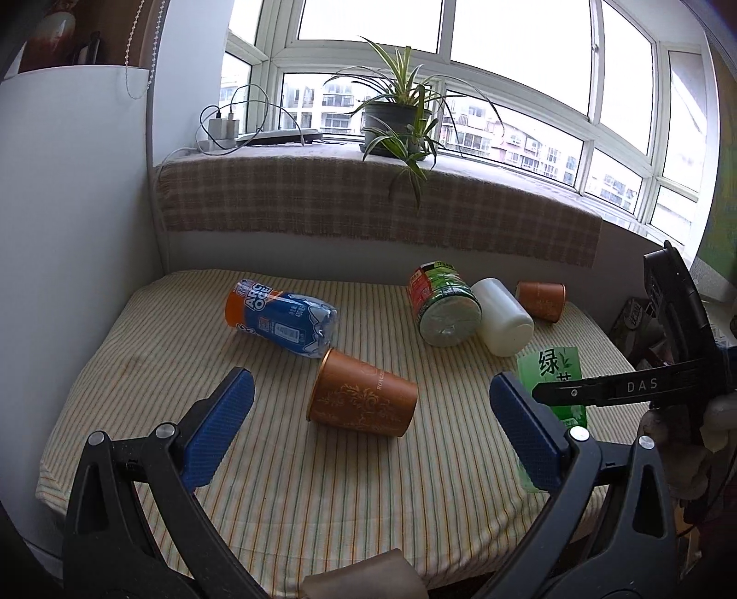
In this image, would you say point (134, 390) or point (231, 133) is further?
point (231, 133)

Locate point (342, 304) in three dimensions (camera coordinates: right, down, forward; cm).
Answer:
(-4.0, 1.8, 41.8)

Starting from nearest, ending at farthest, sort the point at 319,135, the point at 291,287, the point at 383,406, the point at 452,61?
the point at 383,406, the point at 291,287, the point at 319,135, the point at 452,61

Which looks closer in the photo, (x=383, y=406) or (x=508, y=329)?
(x=383, y=406)

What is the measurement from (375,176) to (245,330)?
300 mm

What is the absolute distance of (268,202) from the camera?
17.17 inches

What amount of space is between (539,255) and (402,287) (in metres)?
0.307

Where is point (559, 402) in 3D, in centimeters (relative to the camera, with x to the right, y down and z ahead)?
(13.7, 7.9, 15.9)

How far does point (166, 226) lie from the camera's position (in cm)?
43.2

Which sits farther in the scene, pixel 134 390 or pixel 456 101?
pixel 456 101

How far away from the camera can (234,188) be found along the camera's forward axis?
41.6cm

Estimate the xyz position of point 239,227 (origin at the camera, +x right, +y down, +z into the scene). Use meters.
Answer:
(-0.228, -0.115, 0.454)

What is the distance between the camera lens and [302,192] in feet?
1.414

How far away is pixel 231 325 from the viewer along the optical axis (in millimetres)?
312

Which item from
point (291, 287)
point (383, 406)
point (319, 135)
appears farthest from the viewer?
point (319, 135)

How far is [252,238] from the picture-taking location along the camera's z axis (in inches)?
18.46

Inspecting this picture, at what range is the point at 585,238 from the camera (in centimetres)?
48.8

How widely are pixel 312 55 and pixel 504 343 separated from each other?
118.3cm

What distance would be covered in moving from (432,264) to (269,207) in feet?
0.917

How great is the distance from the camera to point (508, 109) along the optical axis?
100.4 cm

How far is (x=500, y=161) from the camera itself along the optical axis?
1143 millimetres
